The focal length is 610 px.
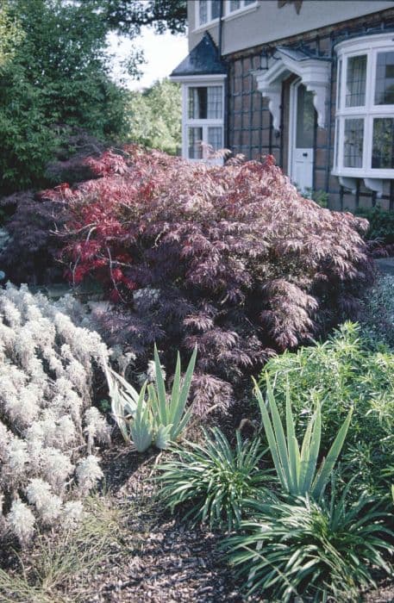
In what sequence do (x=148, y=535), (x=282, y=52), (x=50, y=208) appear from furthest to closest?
(x=282, y=52) > (x=50, y=208) > (x=148, y=535)

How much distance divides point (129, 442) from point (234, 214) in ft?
6.12

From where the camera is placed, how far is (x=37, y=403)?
13.1ft

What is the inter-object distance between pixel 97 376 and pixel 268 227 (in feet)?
5.64

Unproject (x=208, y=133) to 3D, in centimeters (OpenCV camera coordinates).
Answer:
(26, -392, 1427)

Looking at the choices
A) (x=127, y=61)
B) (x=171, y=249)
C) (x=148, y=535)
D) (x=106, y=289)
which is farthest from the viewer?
(x=127, y=61)

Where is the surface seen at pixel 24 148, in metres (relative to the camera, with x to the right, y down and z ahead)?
(-2.78, -2.47, 9.84)

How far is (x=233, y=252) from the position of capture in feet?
14.9

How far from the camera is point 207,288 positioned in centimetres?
466

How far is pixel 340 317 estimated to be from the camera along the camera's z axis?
490 cm

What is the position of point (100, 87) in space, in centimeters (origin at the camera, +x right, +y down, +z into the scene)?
(-178, -395, 1126)

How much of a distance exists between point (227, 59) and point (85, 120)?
14.3 ft

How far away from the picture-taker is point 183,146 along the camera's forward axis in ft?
48.2

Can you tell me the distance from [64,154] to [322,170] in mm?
4368

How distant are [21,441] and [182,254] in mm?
1700

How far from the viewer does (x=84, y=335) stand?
175 inches

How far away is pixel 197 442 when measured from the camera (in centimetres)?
399

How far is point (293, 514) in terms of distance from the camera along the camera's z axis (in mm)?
2875

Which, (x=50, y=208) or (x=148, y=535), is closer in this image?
(x=148, y=535)

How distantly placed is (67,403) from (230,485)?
119 cm

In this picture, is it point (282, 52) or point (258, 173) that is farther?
point (282, 52)

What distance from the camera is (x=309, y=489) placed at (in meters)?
3.11

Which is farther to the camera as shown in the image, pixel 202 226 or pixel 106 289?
pixel 106 289
